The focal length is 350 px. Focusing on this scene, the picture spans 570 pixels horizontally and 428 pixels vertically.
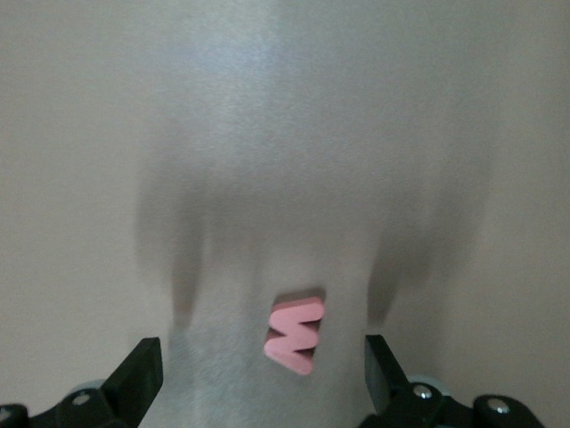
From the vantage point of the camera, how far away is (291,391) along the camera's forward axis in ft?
0.559

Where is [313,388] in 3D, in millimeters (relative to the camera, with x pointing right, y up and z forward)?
(13, -86, 170)

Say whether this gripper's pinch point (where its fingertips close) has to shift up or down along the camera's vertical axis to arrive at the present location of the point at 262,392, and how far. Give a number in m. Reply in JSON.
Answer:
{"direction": "down", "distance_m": 0.028}

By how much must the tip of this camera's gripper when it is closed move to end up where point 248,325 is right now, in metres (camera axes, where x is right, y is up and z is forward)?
(-0.008, 0.007, 0.003)

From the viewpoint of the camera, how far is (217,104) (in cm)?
15.4

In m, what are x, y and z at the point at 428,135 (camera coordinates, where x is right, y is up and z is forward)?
(0.064, 0.036, 0.155)

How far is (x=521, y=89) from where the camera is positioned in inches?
5.97

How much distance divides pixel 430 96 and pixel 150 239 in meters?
0.143

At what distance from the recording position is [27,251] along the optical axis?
163mm

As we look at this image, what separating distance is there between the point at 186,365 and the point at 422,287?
121 millimetres

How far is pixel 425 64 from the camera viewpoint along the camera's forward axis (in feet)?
0.494

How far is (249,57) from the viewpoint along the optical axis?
0.151m

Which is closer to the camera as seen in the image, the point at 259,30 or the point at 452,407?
the point at 452,407

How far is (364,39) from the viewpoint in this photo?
0.150 meters

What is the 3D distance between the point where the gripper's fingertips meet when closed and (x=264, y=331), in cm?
0.5

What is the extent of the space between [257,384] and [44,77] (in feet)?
0.572

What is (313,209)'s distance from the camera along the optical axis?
15.9 cm

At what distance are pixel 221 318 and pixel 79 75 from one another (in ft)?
0.422

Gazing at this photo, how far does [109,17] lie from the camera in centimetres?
14.9

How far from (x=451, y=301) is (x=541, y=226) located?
54 mm

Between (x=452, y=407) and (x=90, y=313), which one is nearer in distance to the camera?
(x=452, y=407)

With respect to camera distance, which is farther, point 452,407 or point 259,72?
point 259,72

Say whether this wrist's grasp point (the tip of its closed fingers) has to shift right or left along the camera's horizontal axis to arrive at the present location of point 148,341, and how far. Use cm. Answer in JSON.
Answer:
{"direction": "left", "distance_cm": 4.6}

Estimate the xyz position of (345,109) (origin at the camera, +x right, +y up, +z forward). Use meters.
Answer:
(0.026, 0.047, 0.153)

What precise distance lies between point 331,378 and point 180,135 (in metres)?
0.137
